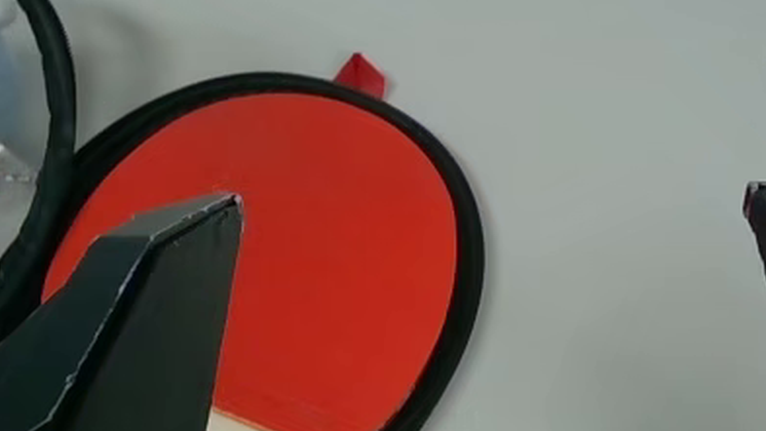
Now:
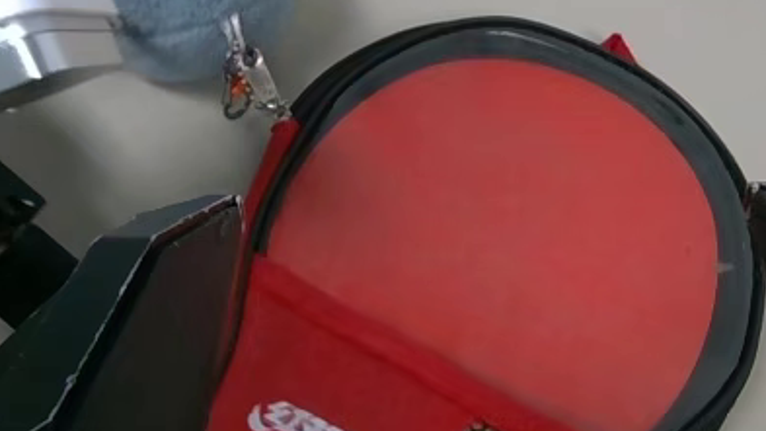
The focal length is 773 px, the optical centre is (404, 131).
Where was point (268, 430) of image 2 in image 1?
out of view
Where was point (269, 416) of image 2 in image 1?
out of view
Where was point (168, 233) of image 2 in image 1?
on the gripper
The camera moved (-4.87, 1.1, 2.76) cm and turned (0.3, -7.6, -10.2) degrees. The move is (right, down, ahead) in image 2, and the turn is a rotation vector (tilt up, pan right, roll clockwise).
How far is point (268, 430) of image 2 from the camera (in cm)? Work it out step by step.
In image 1: out of view, so can't triangulate
Depth by eye ≈ 23.2 cm
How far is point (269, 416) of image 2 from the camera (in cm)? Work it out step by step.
In image 1: out of view, so can't triangulate
Depth by eye ≈ 23.4 cm
